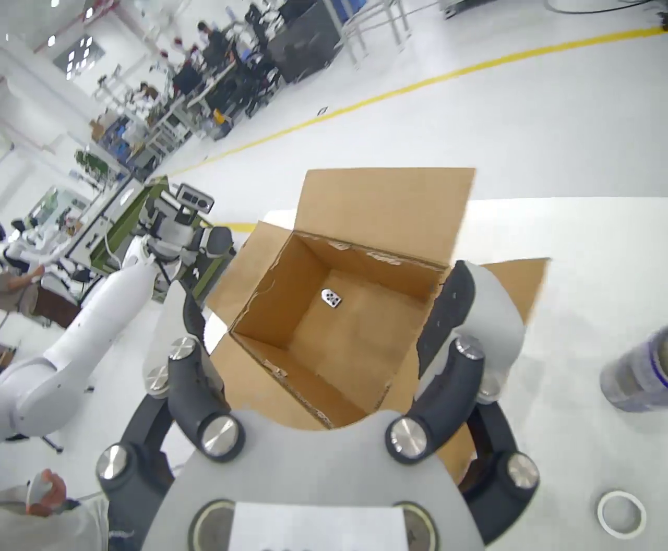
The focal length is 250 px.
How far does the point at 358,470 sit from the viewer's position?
2.04 inches

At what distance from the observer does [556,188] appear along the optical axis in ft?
3.484

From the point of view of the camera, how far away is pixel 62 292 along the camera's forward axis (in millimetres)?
2040

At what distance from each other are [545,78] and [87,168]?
6755 mm

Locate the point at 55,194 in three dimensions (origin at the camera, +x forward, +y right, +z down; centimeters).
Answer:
(433.2, -511.8, -133.3)

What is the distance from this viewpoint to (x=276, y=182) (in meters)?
2.481

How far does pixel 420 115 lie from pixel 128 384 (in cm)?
318.5

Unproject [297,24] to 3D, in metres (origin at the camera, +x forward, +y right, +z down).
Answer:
(3.116, -0.358, -3.210)

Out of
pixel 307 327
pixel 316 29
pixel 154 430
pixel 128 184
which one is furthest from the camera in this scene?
pixel 316 29

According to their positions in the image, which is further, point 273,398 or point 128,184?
point 128,184

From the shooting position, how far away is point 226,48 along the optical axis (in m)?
3.824

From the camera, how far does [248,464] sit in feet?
0.174

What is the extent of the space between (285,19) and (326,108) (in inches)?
65.87

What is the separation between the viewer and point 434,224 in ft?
1.017

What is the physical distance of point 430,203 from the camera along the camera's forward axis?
315mm

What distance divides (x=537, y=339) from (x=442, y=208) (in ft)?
0.791

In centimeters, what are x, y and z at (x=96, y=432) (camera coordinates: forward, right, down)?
(182.1, -183.1, 135.7)

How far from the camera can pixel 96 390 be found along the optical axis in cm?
213.5

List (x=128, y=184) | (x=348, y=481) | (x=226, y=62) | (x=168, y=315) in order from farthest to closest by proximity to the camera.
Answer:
(x=226, y=62) → (x=128, y=184) → (x=168, y=315) → (x=348, y=481)

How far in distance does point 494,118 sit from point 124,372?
11.189ft

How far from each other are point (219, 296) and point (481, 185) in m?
1.411

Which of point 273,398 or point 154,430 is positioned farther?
point 273,398

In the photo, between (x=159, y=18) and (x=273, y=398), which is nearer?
(x=273, y=398)
